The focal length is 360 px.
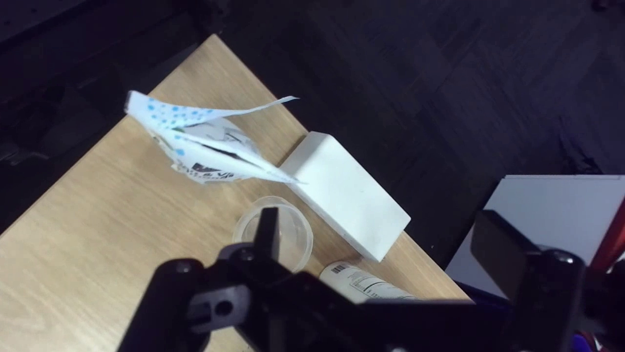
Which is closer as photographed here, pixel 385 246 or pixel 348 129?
pixel 385 246

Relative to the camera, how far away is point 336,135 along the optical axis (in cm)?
147.8

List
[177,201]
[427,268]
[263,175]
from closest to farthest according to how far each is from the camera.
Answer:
[263,175] → [177,201] → [427,268]

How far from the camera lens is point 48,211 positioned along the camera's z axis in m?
0.38

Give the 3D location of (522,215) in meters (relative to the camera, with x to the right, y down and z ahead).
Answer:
(0.878, 0.158, 1.502)

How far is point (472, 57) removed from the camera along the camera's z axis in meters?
1.74

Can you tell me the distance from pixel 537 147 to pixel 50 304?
217.1 centimetres

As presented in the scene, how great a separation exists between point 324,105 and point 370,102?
21.8 centimetres

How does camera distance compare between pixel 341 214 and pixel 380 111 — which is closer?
pixel 341 214

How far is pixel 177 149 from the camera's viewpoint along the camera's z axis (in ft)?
0.86

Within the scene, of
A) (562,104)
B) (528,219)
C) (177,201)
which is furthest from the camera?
(562,104)

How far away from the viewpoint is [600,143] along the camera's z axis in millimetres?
2143

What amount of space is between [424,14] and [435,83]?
1.016ft

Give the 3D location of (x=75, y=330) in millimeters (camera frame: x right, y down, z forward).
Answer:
(-264, 170, 400)

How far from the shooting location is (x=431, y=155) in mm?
1662

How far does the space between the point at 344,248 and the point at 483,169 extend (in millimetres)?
1506

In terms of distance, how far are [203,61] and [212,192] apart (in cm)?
15.9

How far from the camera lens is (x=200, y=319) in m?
0.11

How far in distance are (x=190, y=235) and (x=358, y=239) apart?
211 mm

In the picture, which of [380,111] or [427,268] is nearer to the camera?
[427,268]

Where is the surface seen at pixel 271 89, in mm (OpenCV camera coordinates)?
(-157, -339, 1365)

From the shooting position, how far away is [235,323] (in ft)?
0.38

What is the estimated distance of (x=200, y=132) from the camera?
267 millimetres
